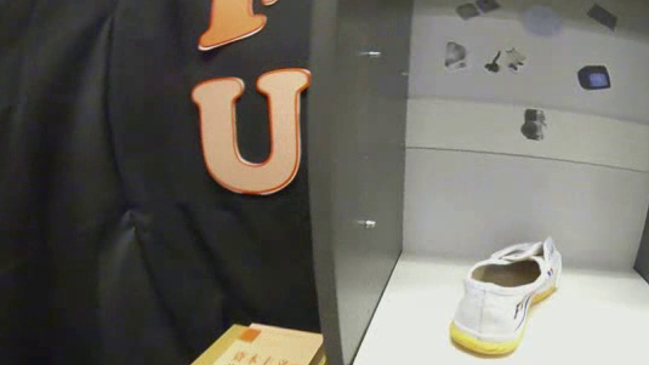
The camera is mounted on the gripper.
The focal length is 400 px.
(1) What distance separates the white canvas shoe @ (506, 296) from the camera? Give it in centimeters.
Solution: Roughly 29.5 centimeters.
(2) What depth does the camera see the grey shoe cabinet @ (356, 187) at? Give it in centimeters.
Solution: 33.7 centimeters, roughly.
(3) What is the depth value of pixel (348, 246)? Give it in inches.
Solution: It's 12.7 inches away.
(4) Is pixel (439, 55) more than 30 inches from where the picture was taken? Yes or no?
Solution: No
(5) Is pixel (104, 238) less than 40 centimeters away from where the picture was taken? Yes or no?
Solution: No
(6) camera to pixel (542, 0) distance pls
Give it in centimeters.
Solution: I'd estimate 43.2 centimeters.
